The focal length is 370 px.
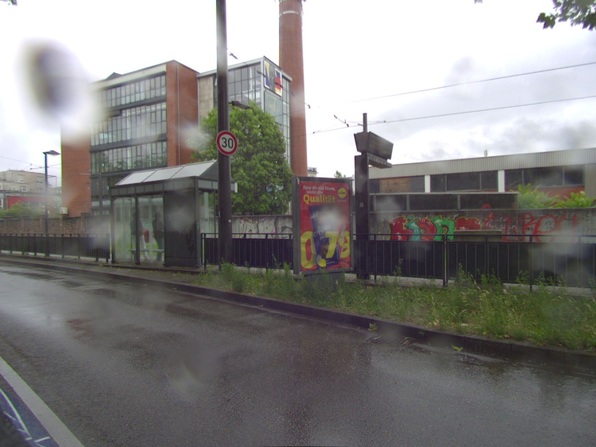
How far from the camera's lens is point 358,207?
8058 millimetres

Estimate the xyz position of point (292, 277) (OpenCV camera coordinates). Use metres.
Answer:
(-0.09, 0.98, 6.93)

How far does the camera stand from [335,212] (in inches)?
295

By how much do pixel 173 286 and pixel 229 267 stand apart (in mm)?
1637

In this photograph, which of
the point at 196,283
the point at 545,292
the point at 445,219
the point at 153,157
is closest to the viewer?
the point at 545,292

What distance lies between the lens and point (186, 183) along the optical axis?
10.7 m

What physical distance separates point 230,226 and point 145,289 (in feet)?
41.5

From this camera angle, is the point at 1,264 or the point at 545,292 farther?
the point at 1,264

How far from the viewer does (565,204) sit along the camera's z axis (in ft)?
51.8

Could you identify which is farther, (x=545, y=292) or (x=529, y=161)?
(x=529, y=161)

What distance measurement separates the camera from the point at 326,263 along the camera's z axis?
744 centimetres

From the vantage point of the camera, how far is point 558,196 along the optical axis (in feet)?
52.2

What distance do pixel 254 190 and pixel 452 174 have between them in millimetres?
17323

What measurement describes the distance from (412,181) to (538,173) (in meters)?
8.26

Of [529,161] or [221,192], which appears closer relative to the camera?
[221,192]

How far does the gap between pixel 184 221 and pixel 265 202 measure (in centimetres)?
2186

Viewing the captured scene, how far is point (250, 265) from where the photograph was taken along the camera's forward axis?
9.57m

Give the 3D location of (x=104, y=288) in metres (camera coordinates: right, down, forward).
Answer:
(-4.93, 1.61, 9.62)

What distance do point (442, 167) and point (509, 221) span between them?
7.54 meters

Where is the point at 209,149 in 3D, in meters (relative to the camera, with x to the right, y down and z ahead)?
(-7.77, -6.27, 32.78)

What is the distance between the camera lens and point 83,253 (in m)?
14.0

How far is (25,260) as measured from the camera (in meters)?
16.8

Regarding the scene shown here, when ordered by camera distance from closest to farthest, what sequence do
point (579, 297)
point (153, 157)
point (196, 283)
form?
point (579, 297) → point (196, 283) → point (153, 157)
